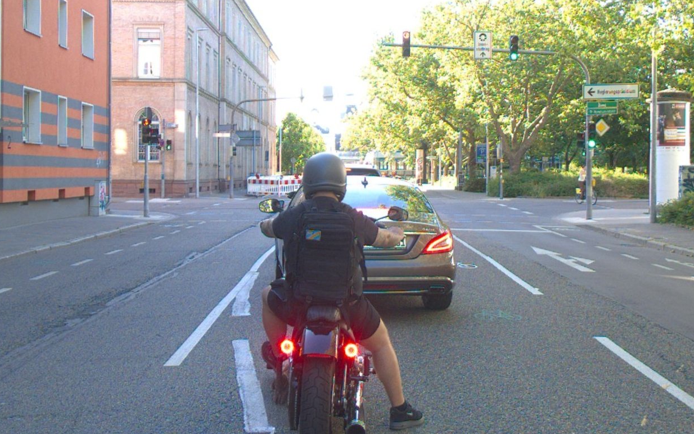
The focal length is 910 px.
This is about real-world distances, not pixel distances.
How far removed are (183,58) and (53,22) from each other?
22859 mm

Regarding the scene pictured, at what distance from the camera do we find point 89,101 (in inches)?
1142

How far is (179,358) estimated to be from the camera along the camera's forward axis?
7.60 metres

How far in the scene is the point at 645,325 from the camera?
9228 mm

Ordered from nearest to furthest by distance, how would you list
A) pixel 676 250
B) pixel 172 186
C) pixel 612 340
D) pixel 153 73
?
pixel 612 340
pixel 676 250
pixel 172 186
pixel 153 73

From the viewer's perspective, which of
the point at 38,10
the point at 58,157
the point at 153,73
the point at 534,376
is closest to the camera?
the point at 534,376

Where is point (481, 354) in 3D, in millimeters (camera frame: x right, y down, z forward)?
(1136, 1105, 7722)

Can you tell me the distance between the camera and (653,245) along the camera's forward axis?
68.0 ft

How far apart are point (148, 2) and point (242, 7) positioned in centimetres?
2119

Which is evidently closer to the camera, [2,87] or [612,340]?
[612,340]

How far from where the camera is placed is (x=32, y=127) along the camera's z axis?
80.7 ft

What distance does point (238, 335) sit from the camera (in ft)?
28.1

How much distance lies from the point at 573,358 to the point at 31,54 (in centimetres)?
1969

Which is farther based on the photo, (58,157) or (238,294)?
(58,157)

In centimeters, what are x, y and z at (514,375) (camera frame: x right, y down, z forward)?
(128, 115, 695)

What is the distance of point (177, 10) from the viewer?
47877mm

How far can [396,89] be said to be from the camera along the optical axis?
76.0 m

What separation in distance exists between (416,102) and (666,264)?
57.1m

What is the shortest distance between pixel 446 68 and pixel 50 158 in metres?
38.5

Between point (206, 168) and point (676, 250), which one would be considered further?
point (206, 168)

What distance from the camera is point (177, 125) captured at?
4804cm

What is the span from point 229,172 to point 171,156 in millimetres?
15138

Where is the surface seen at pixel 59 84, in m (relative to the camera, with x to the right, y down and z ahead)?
(-8.20, -3.62, 25.96)
